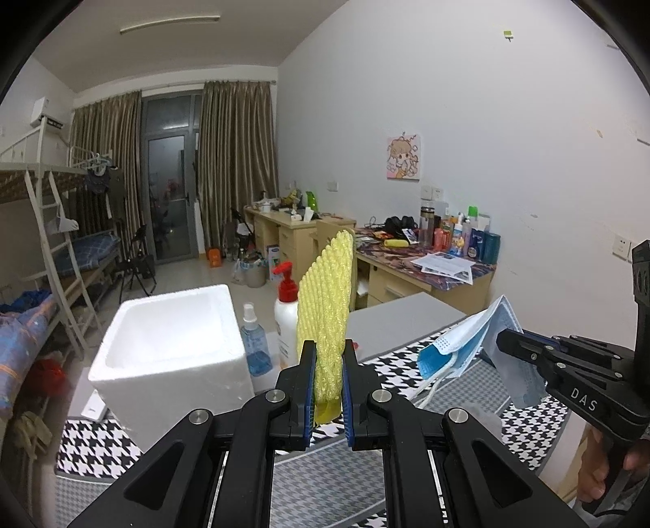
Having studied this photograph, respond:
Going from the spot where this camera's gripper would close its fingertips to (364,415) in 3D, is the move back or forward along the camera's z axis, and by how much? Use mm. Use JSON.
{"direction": "back", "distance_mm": 58}

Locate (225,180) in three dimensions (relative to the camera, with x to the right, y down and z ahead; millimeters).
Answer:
(-1457, -1467, 3177)

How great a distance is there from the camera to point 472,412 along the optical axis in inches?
12.03

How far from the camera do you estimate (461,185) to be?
1134mm

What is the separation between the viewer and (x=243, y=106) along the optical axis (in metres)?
2.87

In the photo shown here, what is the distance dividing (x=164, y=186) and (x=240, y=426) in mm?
3977

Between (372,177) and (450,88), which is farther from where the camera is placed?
(372,177)

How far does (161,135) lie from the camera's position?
8.519 ft

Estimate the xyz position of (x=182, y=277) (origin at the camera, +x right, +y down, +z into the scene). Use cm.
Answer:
(-182.1, -7.4, 279.4)

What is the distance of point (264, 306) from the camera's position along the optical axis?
2.18 m

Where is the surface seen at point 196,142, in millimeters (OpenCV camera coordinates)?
(-1916, -2076, 2902)

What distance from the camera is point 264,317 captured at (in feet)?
6.59

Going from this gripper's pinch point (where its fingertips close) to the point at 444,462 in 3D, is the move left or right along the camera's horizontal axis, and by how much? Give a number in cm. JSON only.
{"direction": "right", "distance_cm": 3.5}

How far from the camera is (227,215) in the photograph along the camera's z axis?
333.3cm

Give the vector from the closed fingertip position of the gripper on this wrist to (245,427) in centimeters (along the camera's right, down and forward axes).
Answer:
(-2.4, 0.7, -6.9)

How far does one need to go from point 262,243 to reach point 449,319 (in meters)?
2.39

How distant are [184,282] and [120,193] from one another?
1599 millimetres

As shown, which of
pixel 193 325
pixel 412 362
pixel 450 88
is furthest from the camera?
pixel 450 88

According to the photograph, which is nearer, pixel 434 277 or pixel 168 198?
pixel 434 277

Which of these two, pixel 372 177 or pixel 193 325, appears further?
pixel 372 177

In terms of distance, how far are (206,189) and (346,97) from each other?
2.31 meters

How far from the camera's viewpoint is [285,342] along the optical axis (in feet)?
1.14

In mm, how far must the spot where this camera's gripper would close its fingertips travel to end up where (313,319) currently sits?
17

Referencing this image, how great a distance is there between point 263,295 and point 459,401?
87.55 inches

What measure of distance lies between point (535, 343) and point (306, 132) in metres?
2.98

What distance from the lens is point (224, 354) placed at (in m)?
0.21

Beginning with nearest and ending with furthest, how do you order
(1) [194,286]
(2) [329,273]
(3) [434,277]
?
(2) [329,273], (3) [434,277], (1) [194,286]
